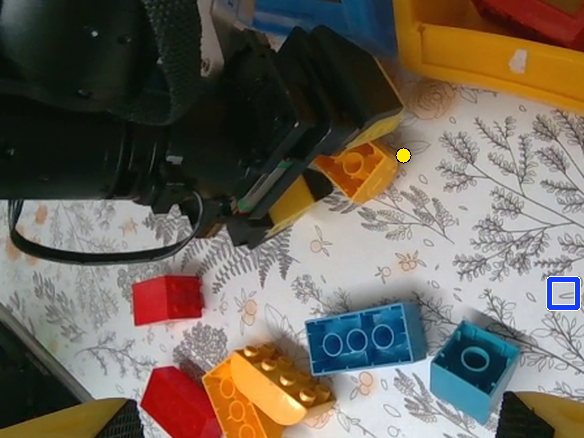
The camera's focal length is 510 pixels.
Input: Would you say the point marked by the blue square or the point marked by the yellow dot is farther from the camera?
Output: The point marked by the yellow dot lies farther out.
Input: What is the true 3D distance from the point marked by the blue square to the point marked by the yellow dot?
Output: ~116mm
